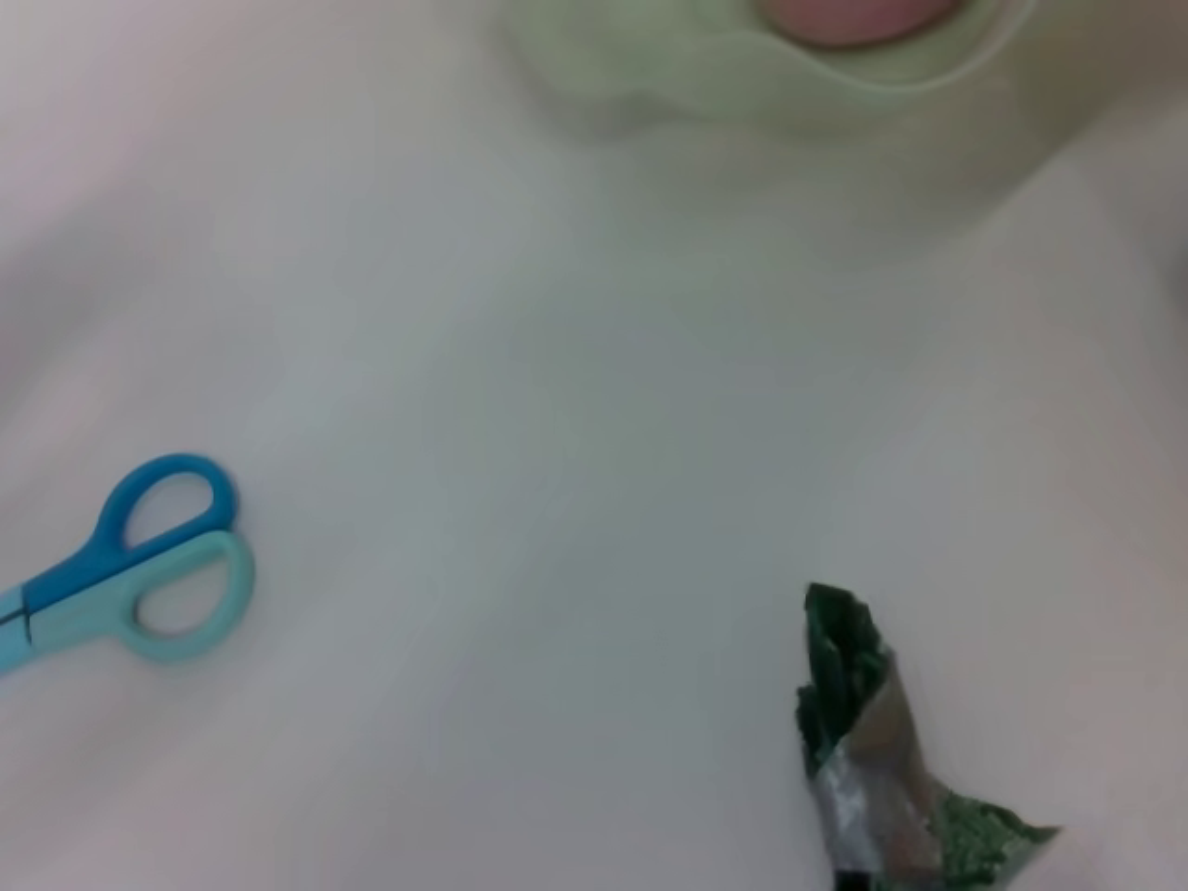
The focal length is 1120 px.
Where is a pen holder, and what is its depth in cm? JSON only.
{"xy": [702, 56], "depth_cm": 30.6}
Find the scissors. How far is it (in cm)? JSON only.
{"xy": [84, 598], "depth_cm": 26.9}
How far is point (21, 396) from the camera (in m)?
0.312
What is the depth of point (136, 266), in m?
0.326
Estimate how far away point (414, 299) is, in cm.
29.5
